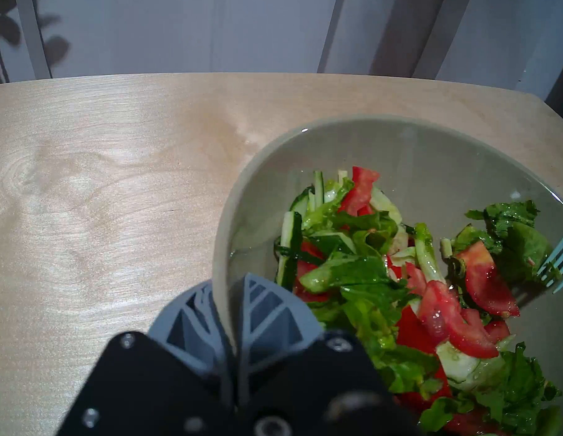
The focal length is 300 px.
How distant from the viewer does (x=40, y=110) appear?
0.271 m

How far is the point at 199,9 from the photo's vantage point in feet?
3.917

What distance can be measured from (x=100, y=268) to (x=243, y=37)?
1.410m

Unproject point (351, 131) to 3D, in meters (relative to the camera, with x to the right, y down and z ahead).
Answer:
(0.040, -0.048, 0.170)

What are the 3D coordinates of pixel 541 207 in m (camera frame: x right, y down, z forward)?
(0.151, -0.004, 0.163)

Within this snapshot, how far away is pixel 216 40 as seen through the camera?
4.269 ft

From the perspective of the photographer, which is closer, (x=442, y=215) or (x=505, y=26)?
(x=442, y=215)

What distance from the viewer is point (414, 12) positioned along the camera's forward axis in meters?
1.544

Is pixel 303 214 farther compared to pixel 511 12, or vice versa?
pixel 511 12

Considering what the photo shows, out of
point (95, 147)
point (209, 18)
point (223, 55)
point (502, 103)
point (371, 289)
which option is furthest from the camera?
point (223, 55)

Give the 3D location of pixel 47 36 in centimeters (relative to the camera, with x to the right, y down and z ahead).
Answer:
(-101.9, -79.6, 104.7)

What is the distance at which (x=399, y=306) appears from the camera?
13.3cm

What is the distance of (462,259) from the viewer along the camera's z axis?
161mm

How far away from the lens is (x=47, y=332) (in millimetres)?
153

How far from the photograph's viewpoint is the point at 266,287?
4.00 inches

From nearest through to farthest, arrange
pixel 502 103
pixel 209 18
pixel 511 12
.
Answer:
pixel 502 103, pixel 209 18, pixel 511 12

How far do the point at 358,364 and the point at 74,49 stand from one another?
1634mm

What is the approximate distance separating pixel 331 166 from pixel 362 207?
3.0cm

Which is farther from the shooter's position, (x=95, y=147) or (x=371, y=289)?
(x=95, y=147)

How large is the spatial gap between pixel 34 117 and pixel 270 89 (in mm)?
278

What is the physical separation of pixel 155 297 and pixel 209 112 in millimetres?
216

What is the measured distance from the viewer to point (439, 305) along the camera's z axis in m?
0.135

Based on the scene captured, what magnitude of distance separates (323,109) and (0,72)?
4.510 ft
